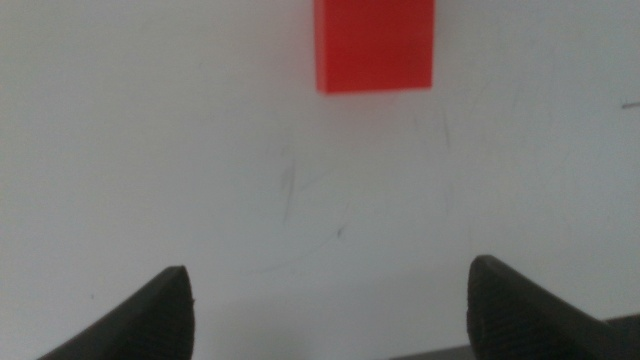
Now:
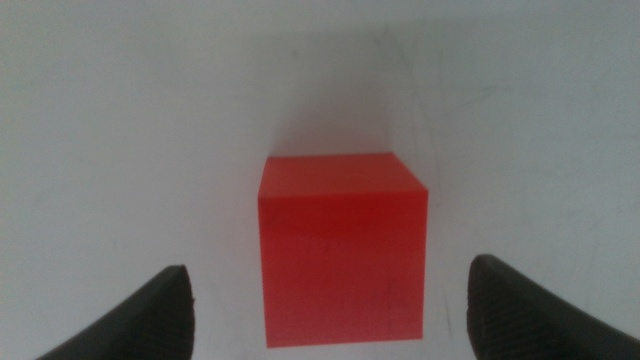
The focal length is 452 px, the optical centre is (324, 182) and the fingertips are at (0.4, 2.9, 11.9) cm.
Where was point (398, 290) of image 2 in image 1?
[415, 48]
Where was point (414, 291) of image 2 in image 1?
[425, 49]
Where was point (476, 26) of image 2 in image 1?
out of view
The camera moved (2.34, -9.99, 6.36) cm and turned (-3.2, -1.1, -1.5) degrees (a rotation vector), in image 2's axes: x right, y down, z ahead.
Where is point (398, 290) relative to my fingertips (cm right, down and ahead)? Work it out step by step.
Match in image 1: (415, 48)
Lens distortion: small
Without the rotation = (415, 48) rotated by (3.2, 1.1, 1.5) degrees = (430, 22)
Parallax in y = 22 - 290 = -268 px
Pixels from centre = 22 - 182 = -160 px
Depth = (focal length * move down - pixels from centre * move ahead) / parallax = (452 * (-9.99) - (-160) * 6.36) / (-268) = (-4515.48 - (-1017.6)) / (-268) = -3497.88 / (-268) = 13.1 cm
Right of the camera = (x - centre x) * depth / focal length = (398 - 324) * 13.1 / 452 = 2.1 cm
Down from the camera = (y - centre y) * depth / focal length = (290 - 182) * 13.1 / 452 = 3.1 cm
From the fingertips = (right, down, depth) - fingertips = (2.1, 3.1, 13.1) - (0.4, 2.9, 11.9) = (1.7, 0.2, 1.2) cm
Between the fingers? maybe
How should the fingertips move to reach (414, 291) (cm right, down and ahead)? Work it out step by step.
Match in image 1: (425, 49)
Lens distortion: small
Without the rotation = (425, 49) rotated by (3.2, 1.1, 1.5) degrees = (440, 23)
Parallax in y = 23 - 291 = -268 px
Pixels from centre = 23 - 182 = -159 px
Depth = (focal length * move down - pixels from centre * move ahead) / parallax = (452 * (-9.99) - (-159) * 6.36) / (-268) = (-4515.48 - (-1011.24)) / (-268) = -3504.24 / (-268) = 13.1 cm
Right of the camera = (x - centre x) * depth / focal length = (414 - 324) * 13.1 / 452 = 2.6 cm
Down from the camera = (y - centre y) * depth / focal length = (291 - 182) * 13.1 / 452 = 3.2 cm
From the fingertips = (right, down, depth) - fingertips = (2.6, 3.2, 13.1) - (0.4, 2.9, 11.9) = (2.2, 0.3, 1.2) cm
Between the fingers? maybe
